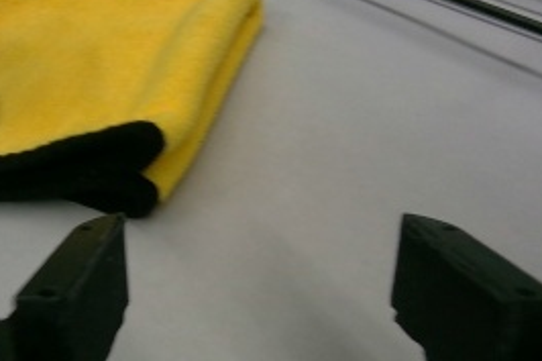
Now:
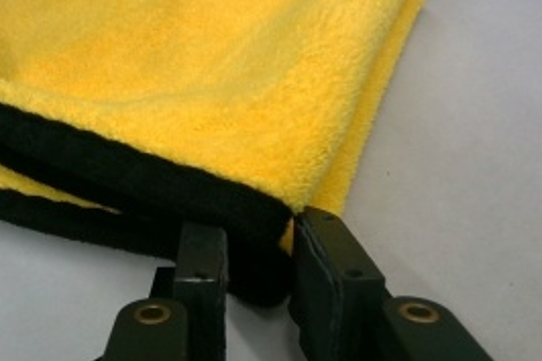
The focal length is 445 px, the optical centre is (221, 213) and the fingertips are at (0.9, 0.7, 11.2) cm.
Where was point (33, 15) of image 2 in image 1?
[1, 72]
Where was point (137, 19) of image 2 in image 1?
[71, 64]
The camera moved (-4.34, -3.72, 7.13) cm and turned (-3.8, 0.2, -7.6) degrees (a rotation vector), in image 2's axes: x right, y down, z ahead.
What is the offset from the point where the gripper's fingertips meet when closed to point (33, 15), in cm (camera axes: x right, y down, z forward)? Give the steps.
Match in image 1: (1, 72)
Lens distortion: small, but the parallax is too slight for a reliable depth
Estimated depth ≈ 17.0 cm
Right of the camera = (x − centre x) × depth / focal length = (33 − 221) × 17.0 / 445 = -7.2 cm
Down from the camera = (y − centre y) × depth / focal length = (15 − 213) × 17.0 / 445 = -7.6 cm
From the fingertips = (right, down, depth) − fingertips = (-7.2, -7.6, 17.0) − (0.9, 0.7, 11.2) = (-8.1, -8.3, 5.8) cm
Between the fingers? no
